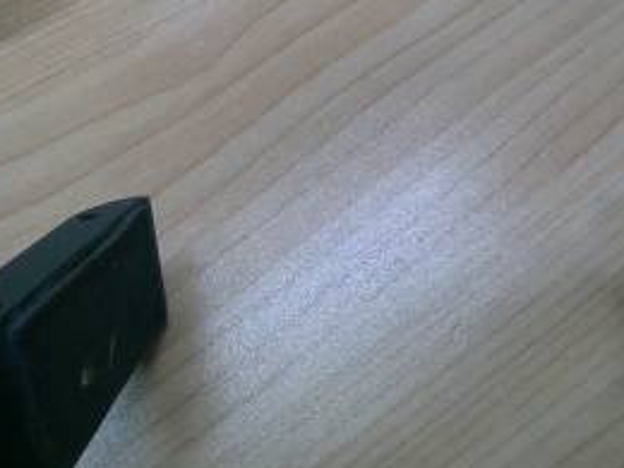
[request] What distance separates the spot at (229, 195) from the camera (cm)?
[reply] 10.9 centimeters.
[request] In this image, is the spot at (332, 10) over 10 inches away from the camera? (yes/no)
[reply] No.
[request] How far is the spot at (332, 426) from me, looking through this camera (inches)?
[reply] 3.6 inches.
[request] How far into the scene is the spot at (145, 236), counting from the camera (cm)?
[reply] 8.6 centimeters.
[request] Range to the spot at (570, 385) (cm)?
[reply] 8.9 centimeters.
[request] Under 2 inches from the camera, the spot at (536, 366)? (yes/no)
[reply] No.
